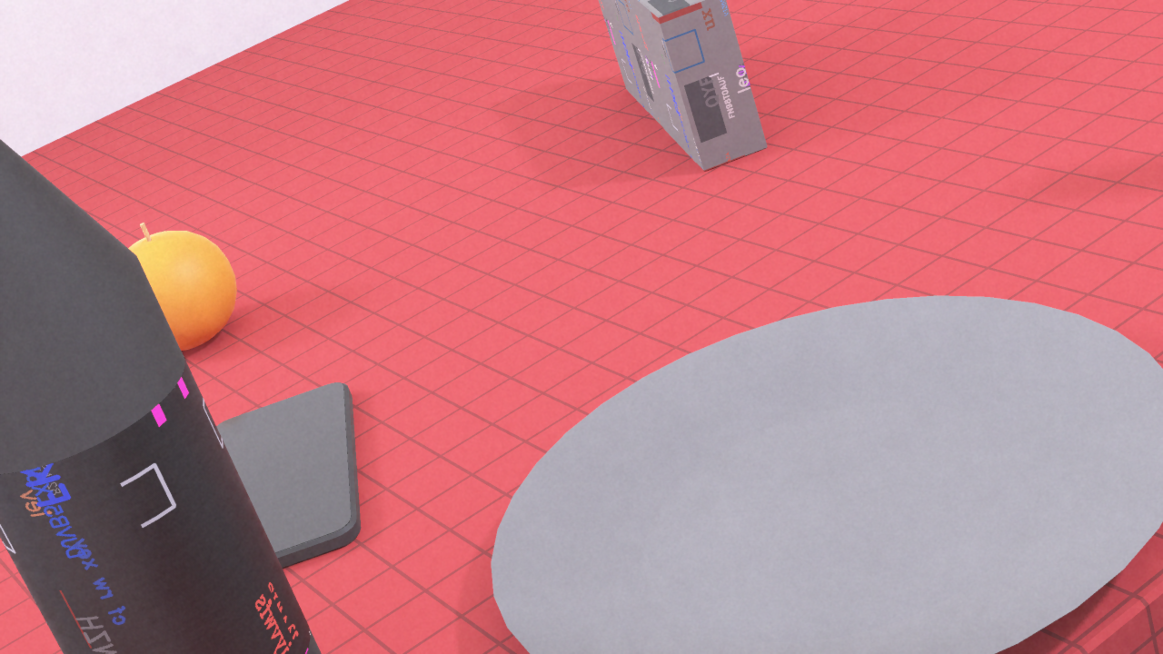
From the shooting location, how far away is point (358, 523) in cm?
74.4

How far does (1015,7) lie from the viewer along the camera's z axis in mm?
1052

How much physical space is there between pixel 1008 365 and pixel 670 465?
136 millimetres

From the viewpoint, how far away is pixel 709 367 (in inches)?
29.20

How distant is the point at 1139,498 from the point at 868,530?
0.097 metres

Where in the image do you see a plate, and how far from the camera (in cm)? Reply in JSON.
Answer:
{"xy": [844, 489], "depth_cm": 65.8}

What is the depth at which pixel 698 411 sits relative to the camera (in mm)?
725

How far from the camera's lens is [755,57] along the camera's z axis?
1.114 m

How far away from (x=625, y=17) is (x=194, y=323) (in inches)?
11.98

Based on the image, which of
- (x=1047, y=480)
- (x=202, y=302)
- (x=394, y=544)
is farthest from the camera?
(x=202, y=302)

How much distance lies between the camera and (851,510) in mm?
644

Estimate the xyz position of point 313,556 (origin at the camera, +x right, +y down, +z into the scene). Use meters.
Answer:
(-0.111, 0.095, 0.737)

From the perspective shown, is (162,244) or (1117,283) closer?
(1117,283)

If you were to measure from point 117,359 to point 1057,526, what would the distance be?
30.8cm

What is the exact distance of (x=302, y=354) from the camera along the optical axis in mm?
926

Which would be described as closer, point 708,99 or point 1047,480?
point 1047,480

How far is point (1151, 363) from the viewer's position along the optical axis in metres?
0.637

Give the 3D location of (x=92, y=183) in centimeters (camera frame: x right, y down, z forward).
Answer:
(-36.2, -10.6, 131.6)
